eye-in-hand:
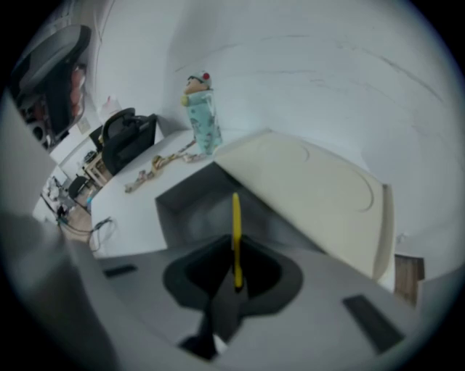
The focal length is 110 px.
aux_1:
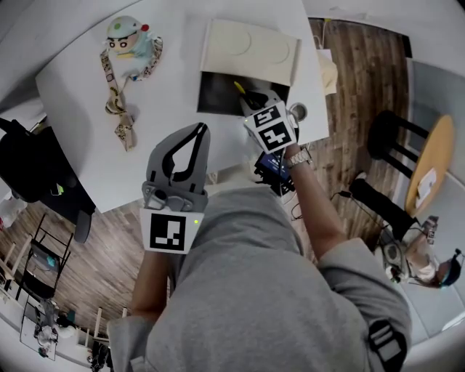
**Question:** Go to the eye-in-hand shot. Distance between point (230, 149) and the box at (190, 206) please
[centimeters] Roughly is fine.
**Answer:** About 12 centimeters

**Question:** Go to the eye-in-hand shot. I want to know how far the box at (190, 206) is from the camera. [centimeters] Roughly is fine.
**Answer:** About 18 centimeters

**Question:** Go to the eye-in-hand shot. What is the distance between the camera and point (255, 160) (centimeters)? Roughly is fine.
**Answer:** About 15 centimeters

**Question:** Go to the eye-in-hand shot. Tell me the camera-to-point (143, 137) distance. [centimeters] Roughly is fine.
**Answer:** About 55 centimeters

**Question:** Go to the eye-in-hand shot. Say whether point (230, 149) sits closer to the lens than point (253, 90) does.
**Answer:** Yep

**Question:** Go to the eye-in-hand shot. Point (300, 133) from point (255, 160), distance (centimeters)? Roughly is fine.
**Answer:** About 30 centimeters

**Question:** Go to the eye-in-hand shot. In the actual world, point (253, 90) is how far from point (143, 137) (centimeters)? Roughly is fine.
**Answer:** About 70 centimeters

